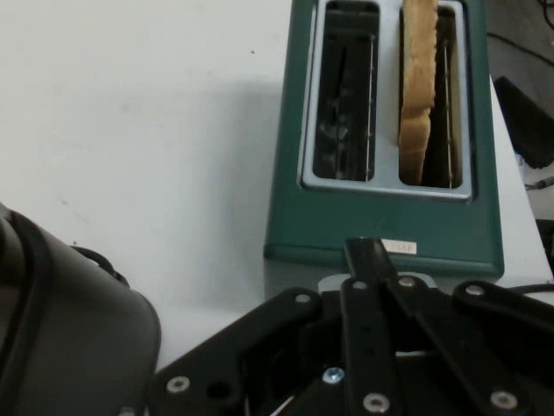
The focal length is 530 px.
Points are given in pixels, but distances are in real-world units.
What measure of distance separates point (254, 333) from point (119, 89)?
17.88 inches

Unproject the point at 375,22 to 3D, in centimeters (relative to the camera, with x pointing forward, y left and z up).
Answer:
(35.8, -6.6, 12.5)

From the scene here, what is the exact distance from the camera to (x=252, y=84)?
53.3 cm

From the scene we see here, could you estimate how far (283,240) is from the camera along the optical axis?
11.56 inches

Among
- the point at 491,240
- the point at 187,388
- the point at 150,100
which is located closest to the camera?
the point at 187,388

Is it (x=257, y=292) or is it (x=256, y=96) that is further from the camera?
(x=256, y=96)

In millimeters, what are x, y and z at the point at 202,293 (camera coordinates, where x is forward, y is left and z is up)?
(447, 63, -72)

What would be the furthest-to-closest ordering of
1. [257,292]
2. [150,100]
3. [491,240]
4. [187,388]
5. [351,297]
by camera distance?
1. [150,100]
2. [257,292]
3. [491,240]
4. [351,297]
5. [187,388]

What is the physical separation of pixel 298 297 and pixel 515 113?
119.3 cm

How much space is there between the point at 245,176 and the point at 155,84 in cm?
13.9

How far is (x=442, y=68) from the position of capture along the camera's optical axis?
0.355m

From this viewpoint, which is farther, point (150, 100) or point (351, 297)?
point (150, 100)

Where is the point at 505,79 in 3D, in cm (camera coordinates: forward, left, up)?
(122.7, -52.3, 29.5)

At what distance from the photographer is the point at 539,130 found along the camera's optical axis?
1170mm

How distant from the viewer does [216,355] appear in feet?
0.397

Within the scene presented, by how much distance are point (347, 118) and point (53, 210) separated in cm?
27.3

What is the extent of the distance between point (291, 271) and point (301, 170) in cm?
5.9

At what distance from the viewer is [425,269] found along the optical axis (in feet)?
0.935

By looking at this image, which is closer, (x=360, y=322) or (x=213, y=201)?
(x=360, y=322)

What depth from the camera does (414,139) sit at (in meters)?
0.303

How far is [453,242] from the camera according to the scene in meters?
0.288

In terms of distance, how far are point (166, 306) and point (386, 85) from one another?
0.252 metres

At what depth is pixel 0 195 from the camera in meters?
0.485
